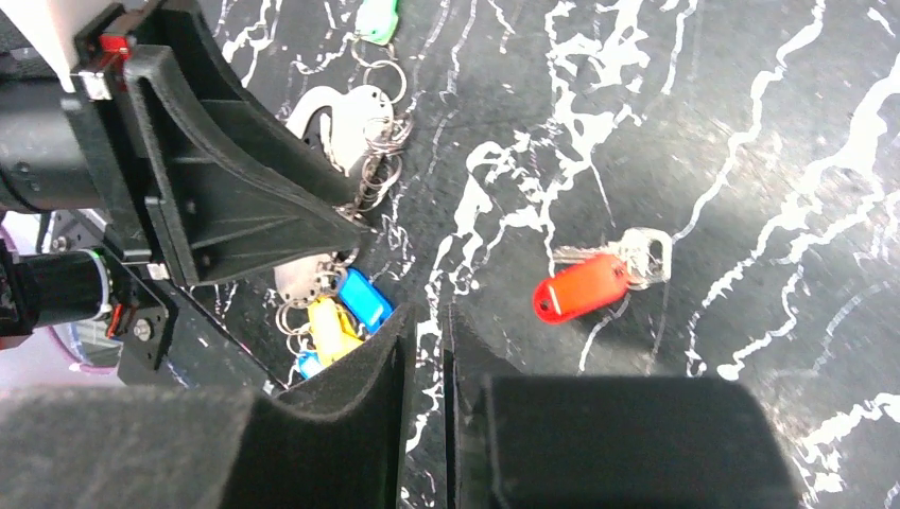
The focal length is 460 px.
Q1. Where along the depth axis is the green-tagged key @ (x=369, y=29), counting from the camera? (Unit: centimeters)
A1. 26.3 centimeters

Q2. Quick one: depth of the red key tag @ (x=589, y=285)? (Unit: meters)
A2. 0.211 meters

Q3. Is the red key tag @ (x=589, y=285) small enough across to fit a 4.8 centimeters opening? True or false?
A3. true

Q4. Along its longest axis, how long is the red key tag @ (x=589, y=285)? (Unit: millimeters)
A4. 47 millimeters

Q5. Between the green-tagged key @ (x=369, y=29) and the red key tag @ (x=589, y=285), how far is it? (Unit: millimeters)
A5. 189 millimeters

